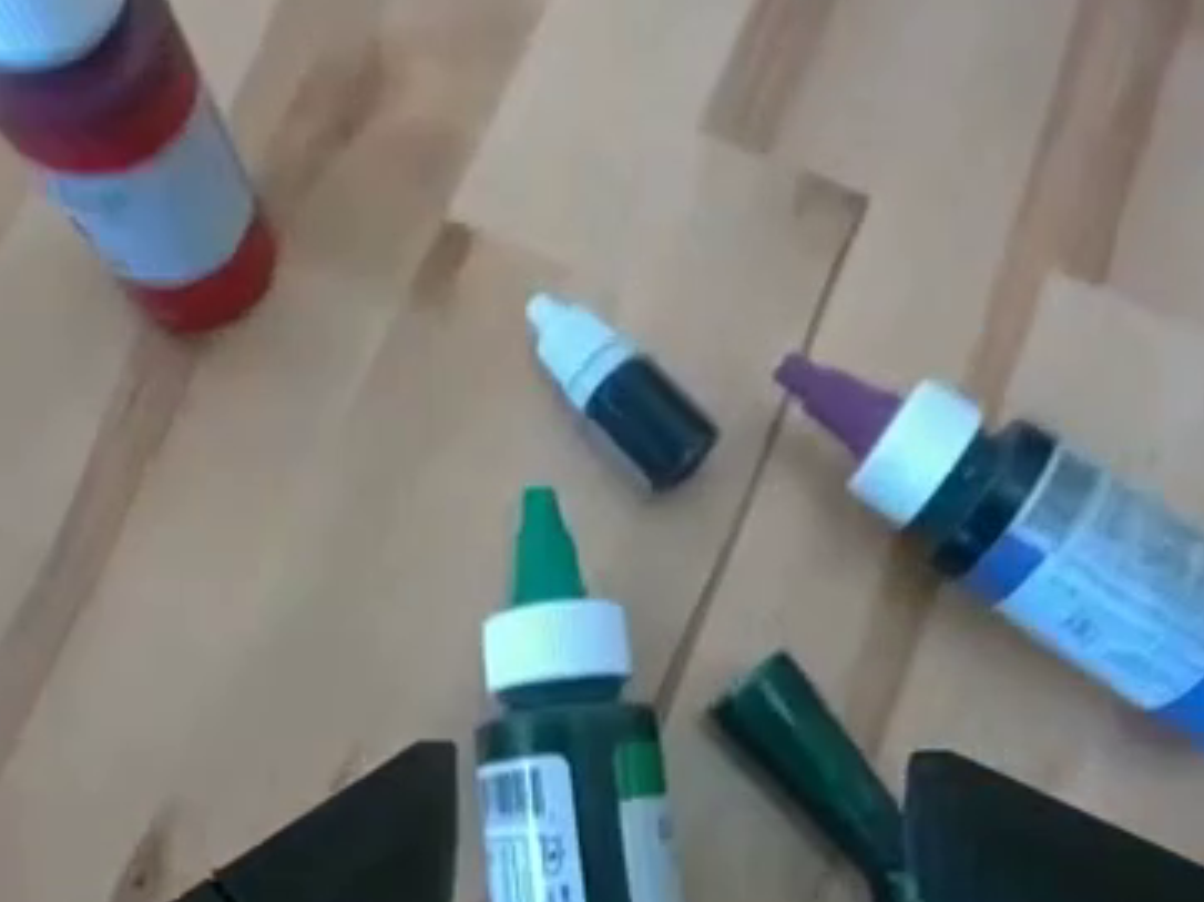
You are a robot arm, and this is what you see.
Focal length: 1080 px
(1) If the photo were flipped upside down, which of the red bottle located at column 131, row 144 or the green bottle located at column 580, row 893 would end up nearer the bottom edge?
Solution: The red bottle
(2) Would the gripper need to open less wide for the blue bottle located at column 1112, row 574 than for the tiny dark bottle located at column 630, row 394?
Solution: No
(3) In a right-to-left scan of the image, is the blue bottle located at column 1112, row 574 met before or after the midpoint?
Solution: Before
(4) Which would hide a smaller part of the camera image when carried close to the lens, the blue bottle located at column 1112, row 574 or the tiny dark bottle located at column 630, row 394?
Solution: The tiny dark bottle
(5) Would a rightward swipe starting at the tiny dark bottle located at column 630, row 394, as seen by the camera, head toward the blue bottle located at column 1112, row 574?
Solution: Yes
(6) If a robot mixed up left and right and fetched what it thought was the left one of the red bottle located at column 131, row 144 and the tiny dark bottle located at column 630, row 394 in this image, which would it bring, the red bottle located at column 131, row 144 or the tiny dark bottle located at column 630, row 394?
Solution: The tiny dark bottle
